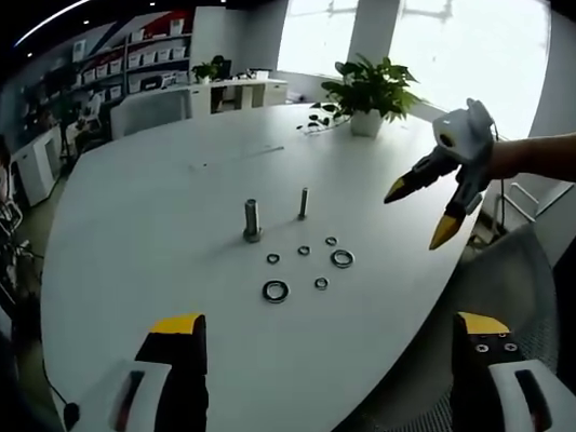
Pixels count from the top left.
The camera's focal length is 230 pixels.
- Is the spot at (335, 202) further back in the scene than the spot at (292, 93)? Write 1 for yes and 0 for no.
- 0
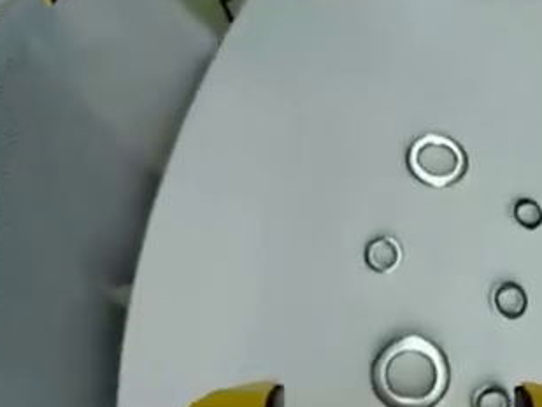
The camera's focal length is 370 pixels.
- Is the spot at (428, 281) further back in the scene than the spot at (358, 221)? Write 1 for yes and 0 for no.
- 0
